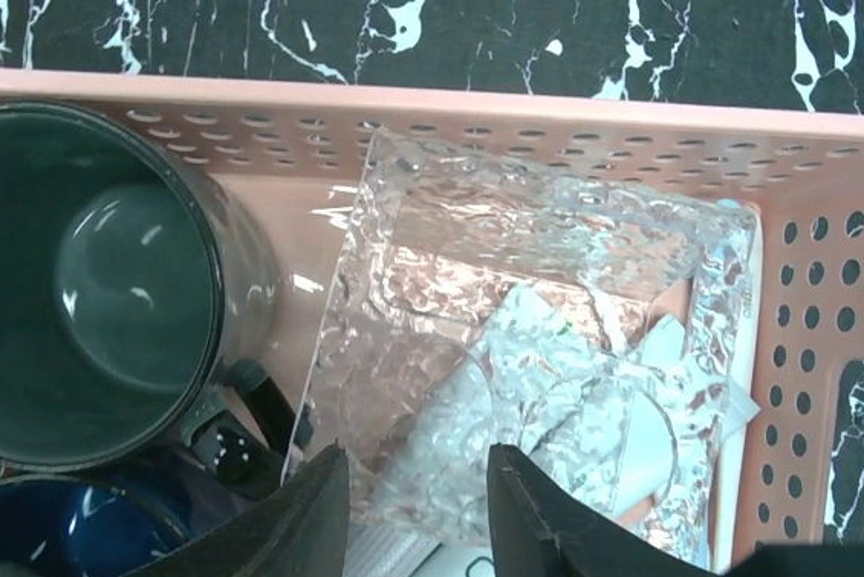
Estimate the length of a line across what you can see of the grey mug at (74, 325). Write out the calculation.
Actual span ≈ 8.7 cm
Endpoints: (56, 470), (101, 115)
Span in the image = √((101 - 56)² + (470 - 115)²) = 358 px
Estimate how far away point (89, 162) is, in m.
0.196
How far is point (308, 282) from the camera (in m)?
0.247
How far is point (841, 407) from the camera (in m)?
0.268
